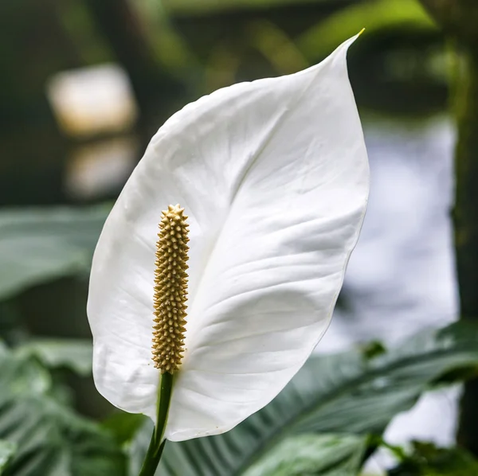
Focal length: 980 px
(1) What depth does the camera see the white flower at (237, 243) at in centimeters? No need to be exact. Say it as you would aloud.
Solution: Thirty-four centimetres
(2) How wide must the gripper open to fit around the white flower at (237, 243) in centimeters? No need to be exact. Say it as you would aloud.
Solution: Eight centimetres
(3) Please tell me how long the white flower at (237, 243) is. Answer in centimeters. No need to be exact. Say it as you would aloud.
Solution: Fifteen centimetres
